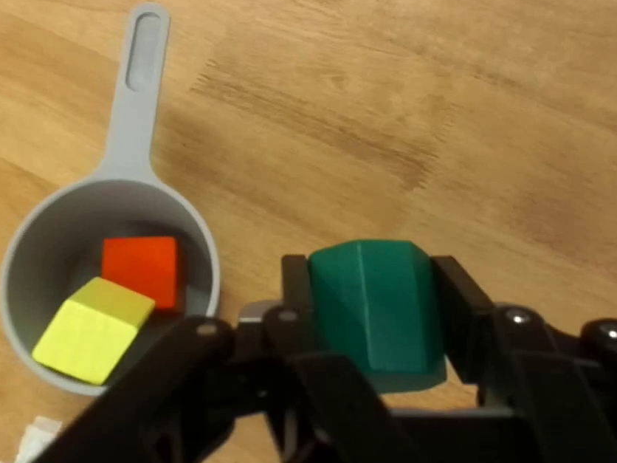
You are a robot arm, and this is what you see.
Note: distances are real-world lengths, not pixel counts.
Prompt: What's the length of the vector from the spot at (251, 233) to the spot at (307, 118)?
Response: around 7.0 centimetres

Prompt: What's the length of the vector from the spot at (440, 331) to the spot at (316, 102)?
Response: around 17.1 centimetres

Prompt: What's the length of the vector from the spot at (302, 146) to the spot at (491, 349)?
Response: around 18.4 centimetres

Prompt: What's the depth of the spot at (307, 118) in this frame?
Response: around 29.1 centimetres

